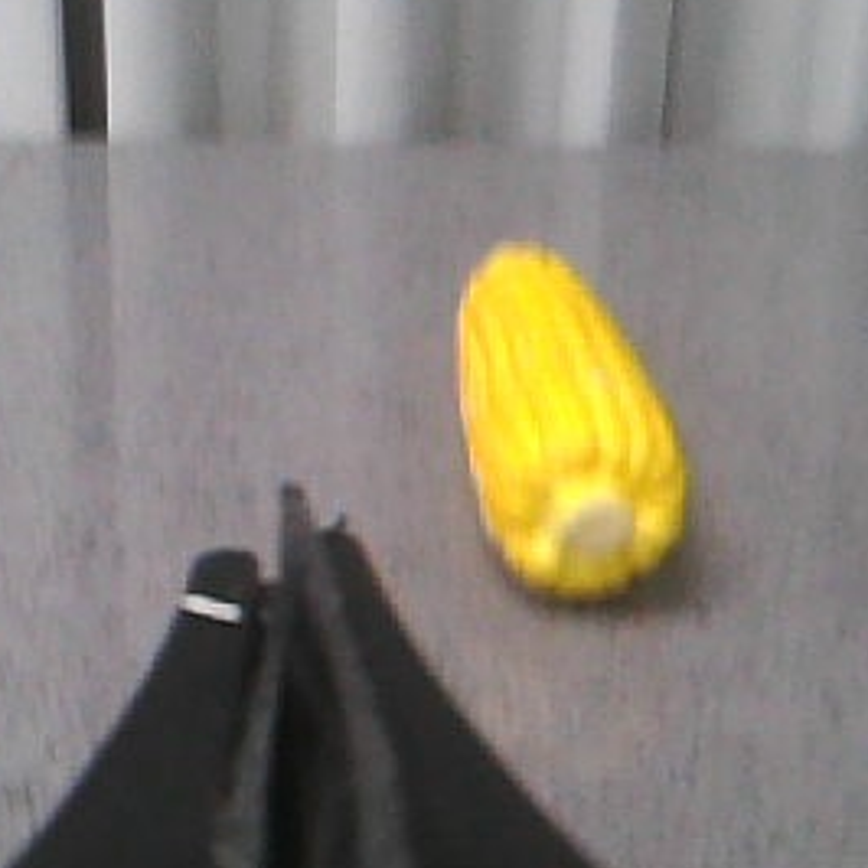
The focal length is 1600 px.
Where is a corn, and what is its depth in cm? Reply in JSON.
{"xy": [569, 429], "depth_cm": 38.3}
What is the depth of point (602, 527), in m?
0.373
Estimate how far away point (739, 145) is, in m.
0.784
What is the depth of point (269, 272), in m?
0.610
